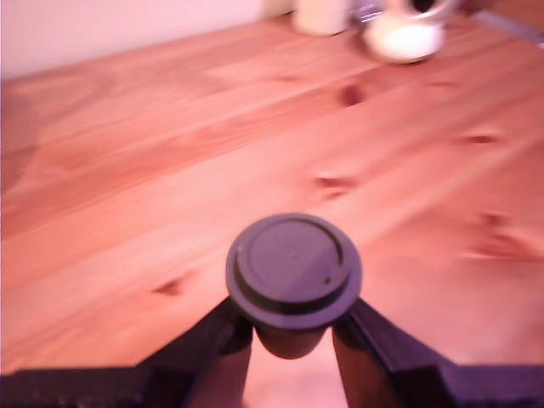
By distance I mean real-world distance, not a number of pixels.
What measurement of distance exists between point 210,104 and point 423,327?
0.281 metres

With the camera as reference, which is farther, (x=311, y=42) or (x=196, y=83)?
(x=311, y=42)

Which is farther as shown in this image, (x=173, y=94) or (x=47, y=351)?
(x=173, y=94)

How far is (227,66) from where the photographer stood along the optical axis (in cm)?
44.7

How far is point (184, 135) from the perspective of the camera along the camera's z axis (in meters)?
0.353

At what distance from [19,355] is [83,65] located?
337mm

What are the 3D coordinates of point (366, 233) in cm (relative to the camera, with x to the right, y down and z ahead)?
(6.9, 2.1, 27.9)

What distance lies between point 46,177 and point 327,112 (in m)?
0.258

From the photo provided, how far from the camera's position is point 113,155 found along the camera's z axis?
0.331m

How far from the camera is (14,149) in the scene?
332 mm

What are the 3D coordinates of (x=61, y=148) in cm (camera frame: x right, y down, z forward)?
(-18.0, -4.8, 33.5)

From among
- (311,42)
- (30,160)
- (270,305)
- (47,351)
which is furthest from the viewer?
(311,42)

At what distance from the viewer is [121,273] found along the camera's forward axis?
25.0 cm

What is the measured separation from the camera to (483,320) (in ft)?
0.766

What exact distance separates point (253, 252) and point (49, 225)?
0.238 m

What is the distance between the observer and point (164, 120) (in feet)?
1.211

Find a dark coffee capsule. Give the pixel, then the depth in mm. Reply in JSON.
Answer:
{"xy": [293, 275], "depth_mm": 87}

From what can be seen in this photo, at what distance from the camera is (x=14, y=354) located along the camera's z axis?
0.212 metres
